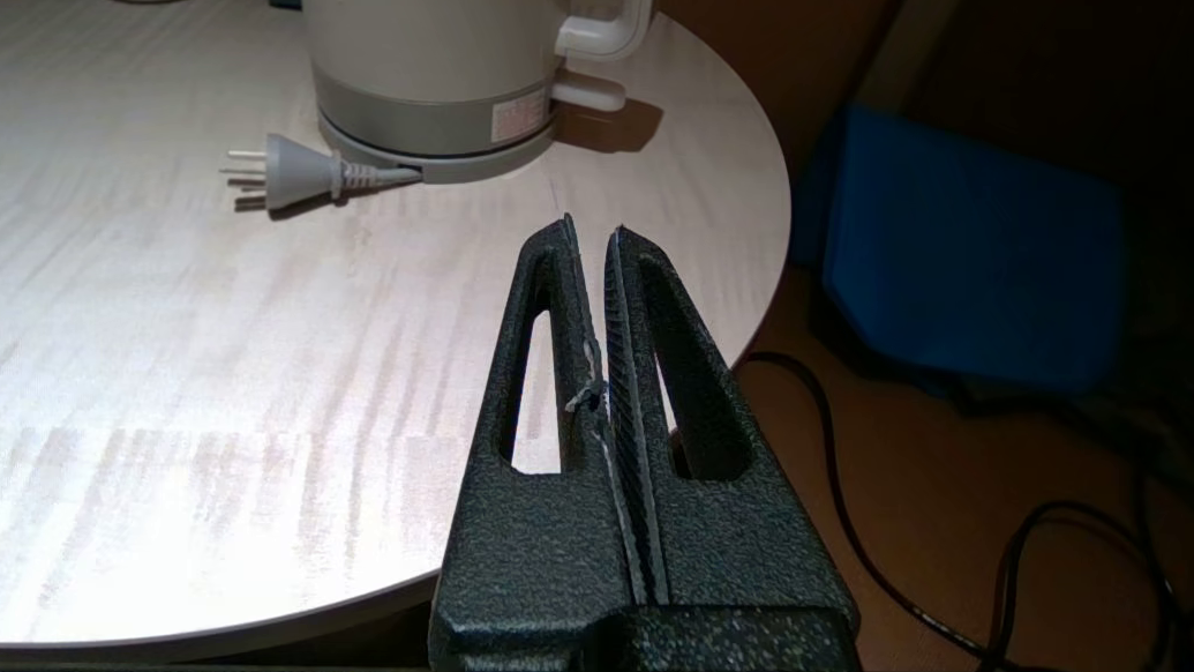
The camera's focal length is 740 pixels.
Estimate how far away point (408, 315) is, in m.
0.325
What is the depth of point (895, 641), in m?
0.521
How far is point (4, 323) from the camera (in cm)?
31.0
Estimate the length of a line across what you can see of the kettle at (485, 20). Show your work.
True span ≈ 16.6 cm
Opposite edges: (307, 20), (648, 20)
Apparent span = 648 - 307 = 341 px
